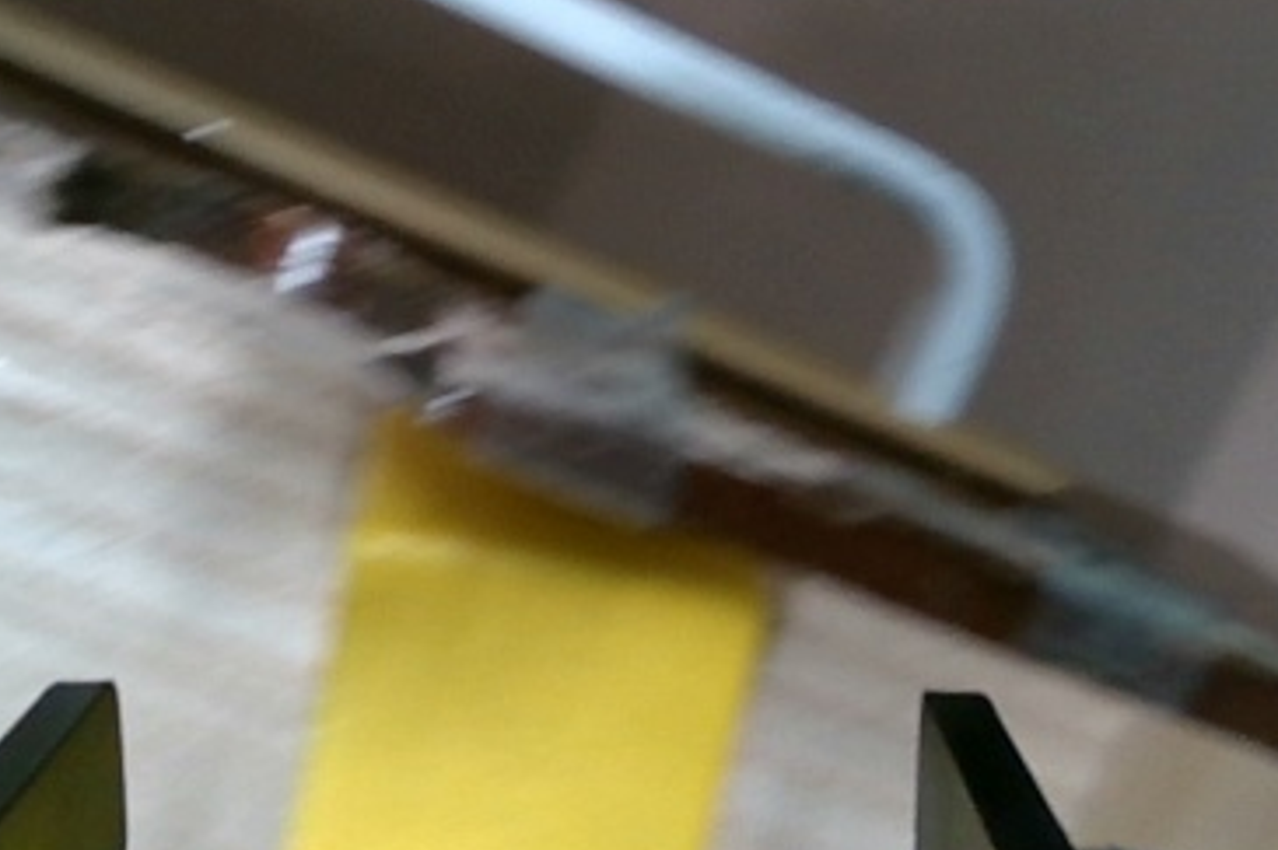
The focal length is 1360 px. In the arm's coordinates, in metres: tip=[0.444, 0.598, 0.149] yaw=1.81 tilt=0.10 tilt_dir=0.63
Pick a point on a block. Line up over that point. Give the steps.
Block: pixel (523, 739)
Spot straight below the gripper: (535, 725)
Gap right in the picture ~ -0.001 m
Gap up in the picture ~ 0.000 m
Picture right, in the arm's axes = (cos(yaw), sin(yaw)) = (cos(1.81), sin(1.81)) = (-0.237, 0.972)
Picture up, in the arm's axes = (-sin(yaw), cos(yaw)) = (-0.972, -0.237)
Move = gap right * picture right + gap up * picture up = -0.001 * (-0.237, 0.972) + 0.000 * (-0.972, -0.237) = (0.000, -0.001) m
Target = tip + move = (0.444, 0.598) + (0.000, -0.001) = (0.444, 0.597) m
Distance to move = sqrt(0.000**2 + (-0.001)**2) = 0.001 m
Lined up before the move (within 0.02 m)? 0.001 < 0.02, so yes
